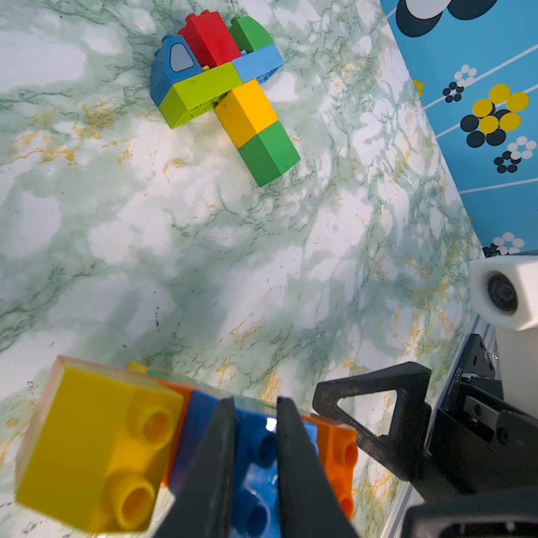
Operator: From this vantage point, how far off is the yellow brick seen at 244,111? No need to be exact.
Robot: Approx. 260 millimetres
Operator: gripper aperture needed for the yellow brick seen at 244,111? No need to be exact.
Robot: Approx. 43 millimetres
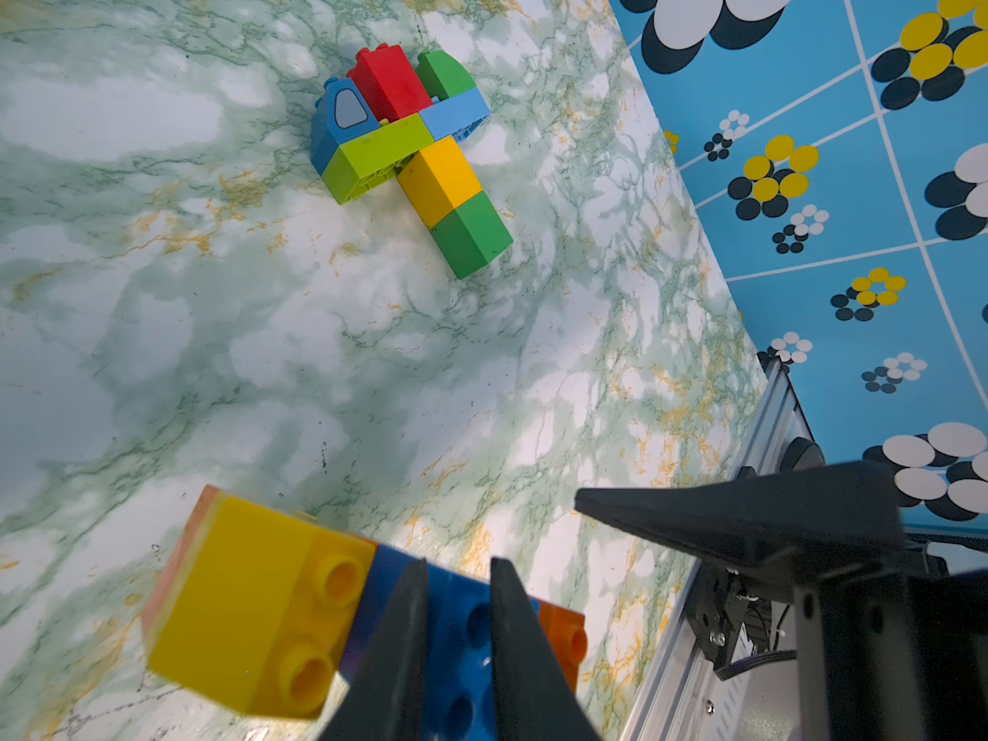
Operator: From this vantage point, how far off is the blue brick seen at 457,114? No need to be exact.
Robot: Approx. 273 millimetres
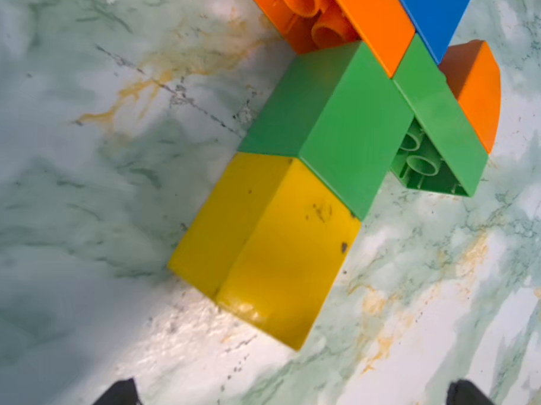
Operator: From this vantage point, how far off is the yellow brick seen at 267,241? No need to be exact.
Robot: Approx. 103 millimetres
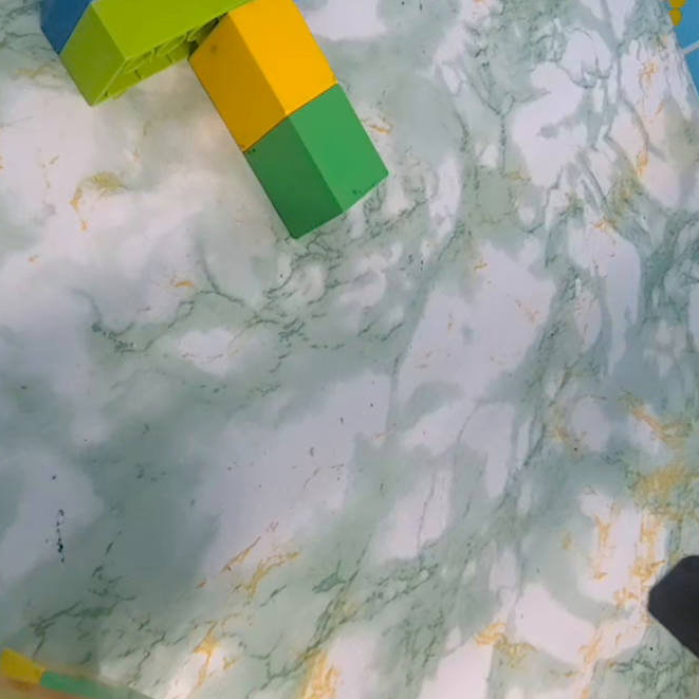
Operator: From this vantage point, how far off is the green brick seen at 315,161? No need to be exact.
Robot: Approx. 258 millimetres
